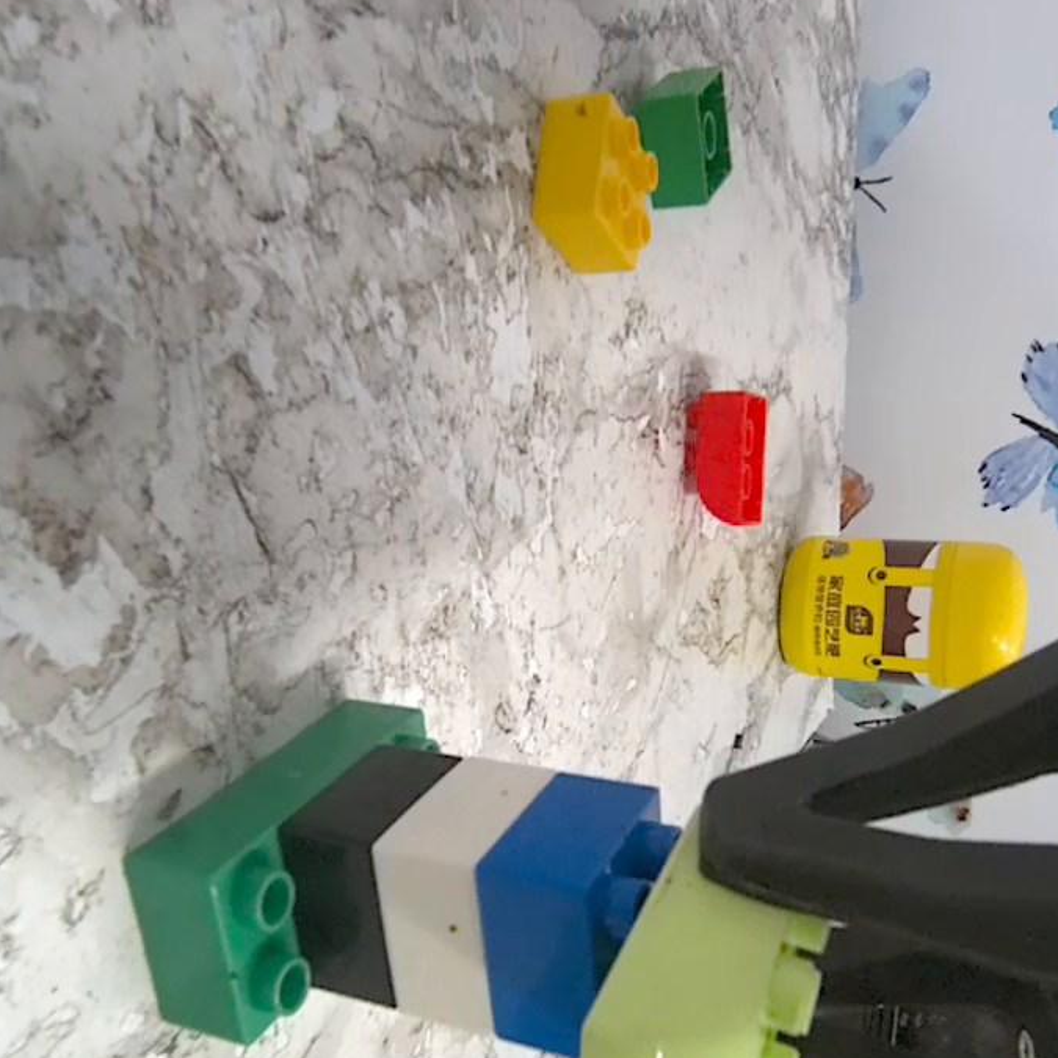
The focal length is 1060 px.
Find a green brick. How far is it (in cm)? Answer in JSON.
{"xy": [206, 870], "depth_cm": 16.7}
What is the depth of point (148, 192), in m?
0.166
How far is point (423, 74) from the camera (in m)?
0.230
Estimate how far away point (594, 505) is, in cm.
33.7
